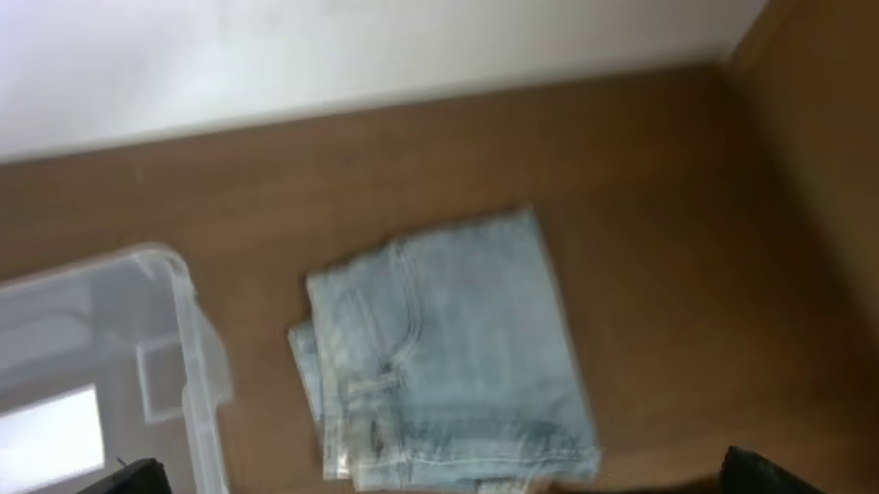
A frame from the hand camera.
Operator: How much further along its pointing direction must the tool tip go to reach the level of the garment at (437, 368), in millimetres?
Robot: 312 millimetres
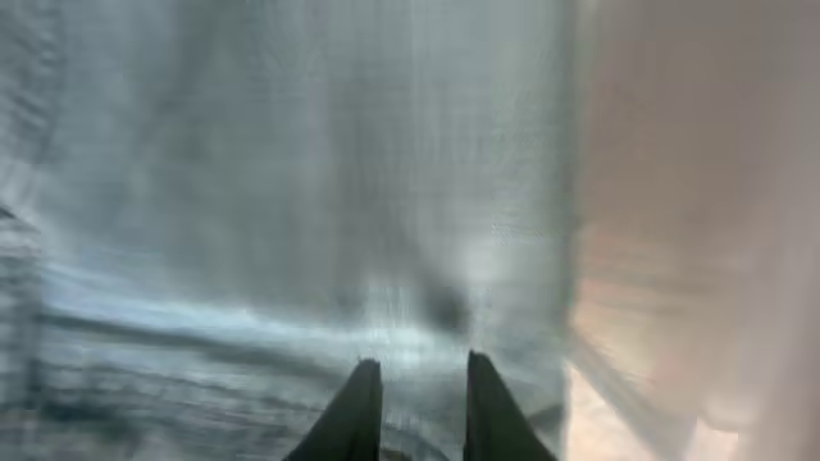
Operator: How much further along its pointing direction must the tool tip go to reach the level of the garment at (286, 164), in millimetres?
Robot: 79 millimetres
